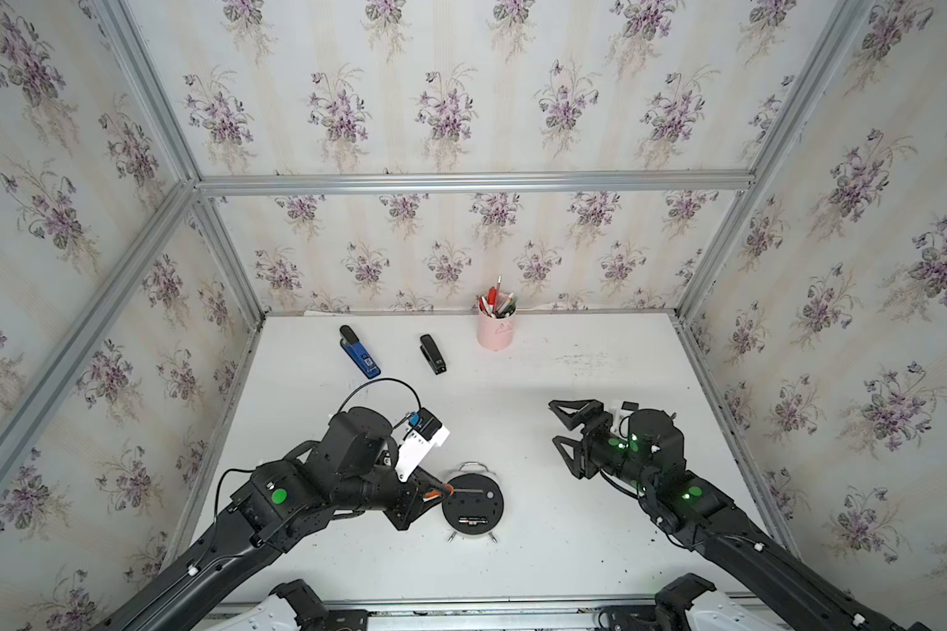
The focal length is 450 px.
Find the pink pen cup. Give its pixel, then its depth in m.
(495, 325), 1.085 m
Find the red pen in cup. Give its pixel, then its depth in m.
(492, 292), 1.091 m
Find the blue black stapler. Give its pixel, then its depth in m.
(363, 360), 1.082 m
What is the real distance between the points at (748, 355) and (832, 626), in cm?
72.3
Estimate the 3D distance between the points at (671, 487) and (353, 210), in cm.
85.9
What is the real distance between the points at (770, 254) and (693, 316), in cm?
30.6
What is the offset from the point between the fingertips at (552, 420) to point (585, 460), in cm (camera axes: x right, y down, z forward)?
3.5, 5.0, -8.1
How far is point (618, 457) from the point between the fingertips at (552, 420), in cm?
14.7
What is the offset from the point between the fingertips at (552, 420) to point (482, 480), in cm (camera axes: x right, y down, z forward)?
-11.7, 13.2, 9.7
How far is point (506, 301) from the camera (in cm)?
110.3
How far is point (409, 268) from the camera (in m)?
1.16
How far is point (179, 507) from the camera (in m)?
0.93
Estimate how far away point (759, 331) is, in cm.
100.5
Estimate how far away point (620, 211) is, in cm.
105.6
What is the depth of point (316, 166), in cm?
95.8
